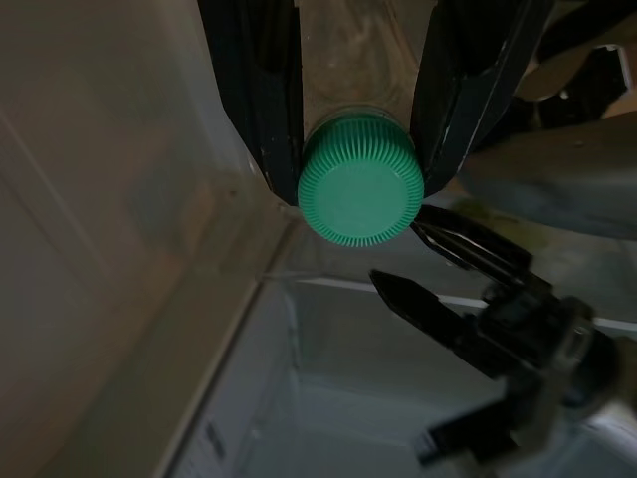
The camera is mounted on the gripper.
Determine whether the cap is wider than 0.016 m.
yes
